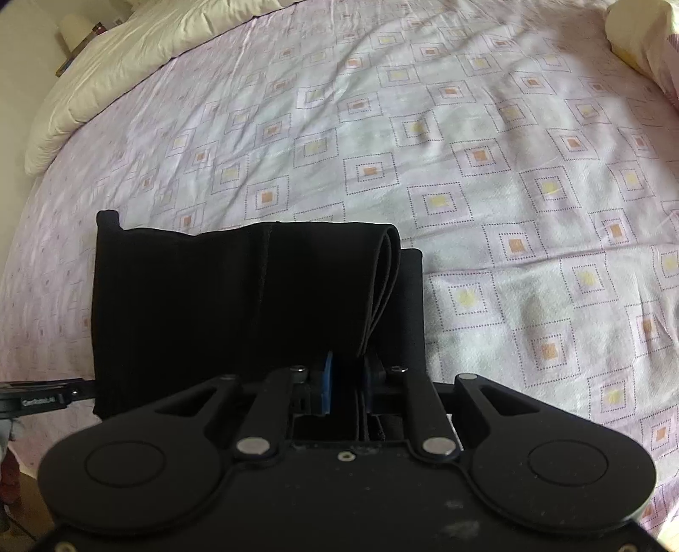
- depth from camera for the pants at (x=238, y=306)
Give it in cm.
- 17.0 centimeters
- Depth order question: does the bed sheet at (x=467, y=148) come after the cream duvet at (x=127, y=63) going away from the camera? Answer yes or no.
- No
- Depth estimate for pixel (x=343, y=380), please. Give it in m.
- 0.141 meters
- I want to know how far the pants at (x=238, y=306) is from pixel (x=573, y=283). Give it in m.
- 0.215 meters
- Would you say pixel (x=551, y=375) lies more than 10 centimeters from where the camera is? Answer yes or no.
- Yes
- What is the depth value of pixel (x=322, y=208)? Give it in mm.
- 249 millimeters
